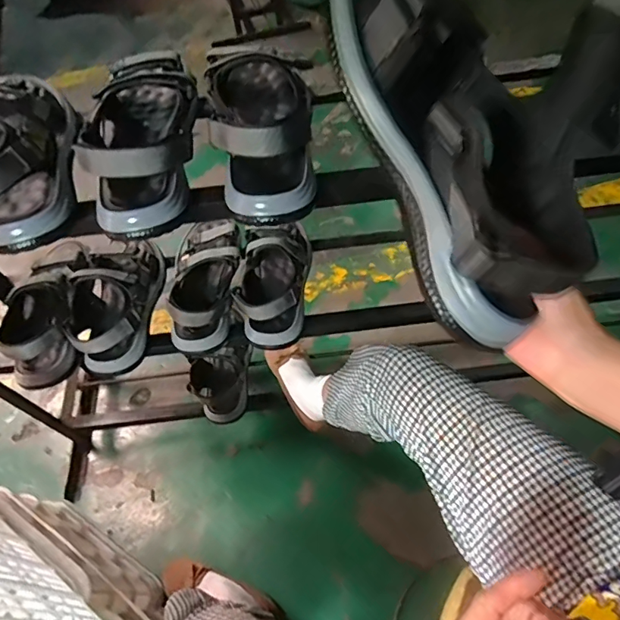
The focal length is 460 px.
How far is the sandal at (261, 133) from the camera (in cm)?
48.7
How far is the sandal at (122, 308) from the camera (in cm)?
74.6
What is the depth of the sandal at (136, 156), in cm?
49.4
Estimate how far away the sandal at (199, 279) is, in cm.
75.6
